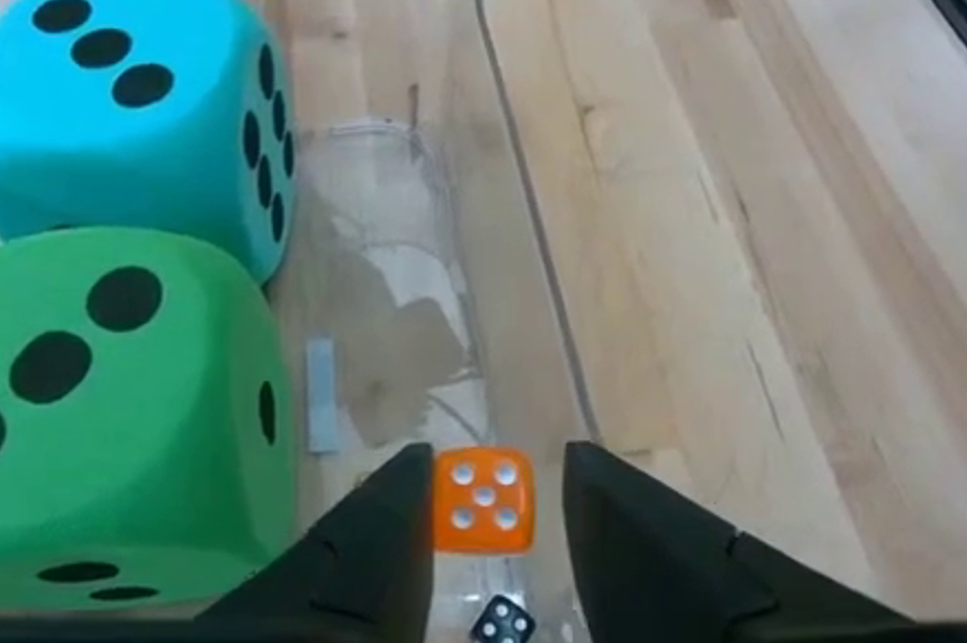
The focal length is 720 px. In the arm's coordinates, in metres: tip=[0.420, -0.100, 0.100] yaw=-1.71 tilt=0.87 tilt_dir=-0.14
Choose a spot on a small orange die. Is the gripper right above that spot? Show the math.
Small orange die: pixel (483, 498)
Spot straight below the gripper: (503, 467)
Gap right in the picture ≈ -0.003 m
Gap up in the picture ≈ -0.006 m
Picture right, in the arm's axes = (cos(yaw), sin(yaw)) = (cos(-1.71), sin(-1.71)) = (-0.139, -0.990)
Picture up, in the arm's axes = (-sin(yaw), cos(yaw)) = (0.990, -0.139)
Move = gap right × picture right + gap up × picture up = -0.003 × (-0.139, -0.990) + (-0.006) × (0.990, -0.139) = (-0.006, 0.004) m
Goal = tip + move = (0.420, -0.100) + (-0.006, 0.004) = (0.414, -0.096) m
Distance to move = √((-0.006)² + 0.004²) = 0.007 m
Lined up (within 0.02 m)? 0.007 < 0.02, so yes
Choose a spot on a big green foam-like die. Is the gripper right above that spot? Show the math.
Big green foam-like die: pixel (58, 437)
Spot straight below the gripper: (503, 467)
Gap right in the picture ≈ -0.087 m
Gap up in the picture ≈ 0.017 m
Picture right, in the arm's axes = (cos(yaw), sin(yaw)) = (cos(-1.71), sin(-1.71)) = (-0.139, -0.990)
Picture up, in the arm's axes = (-sin(yaw), cos(yaw)) = (0.990, -0.139)
Move = gap right × picture right + gap up × picture up = -0.087 × (-0.139, -0.990) + 0.017 × (0.990, -0.139) = (0.029, 0.084) m
Goal = tip + move = (0.420, -0.100) + (0.029, 0.084) = (0.449, -0.016) m
Distance to move = √(0.029² + 0.084²) = 0.089 m
Lined up (within 0.02 m)? 0.089 ≥ 0.02, so no
